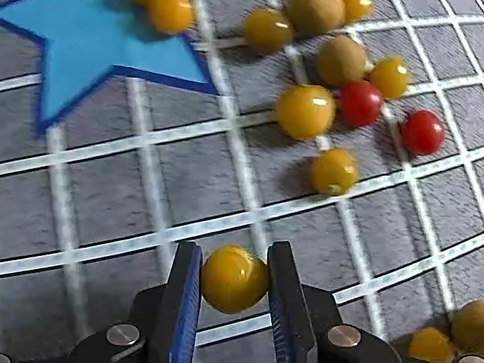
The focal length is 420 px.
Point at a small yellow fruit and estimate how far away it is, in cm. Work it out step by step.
Pixel: (335, 170)
Edge pixels: (310, 172), (358, 172)
Size in the image = 358 - 310 = 48 px
Real size ≈ 2.0 cm
Distance = focal length × real size / size in the image = 420 × 2.0 / 48 = 17.5 cm
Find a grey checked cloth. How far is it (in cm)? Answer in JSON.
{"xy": [79, 214], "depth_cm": 16.3}
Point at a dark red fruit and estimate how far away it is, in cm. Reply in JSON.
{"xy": [423, 133], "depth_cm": 18.2}
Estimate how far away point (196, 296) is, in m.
0.10
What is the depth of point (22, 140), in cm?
17.1
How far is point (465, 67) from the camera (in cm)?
22.1
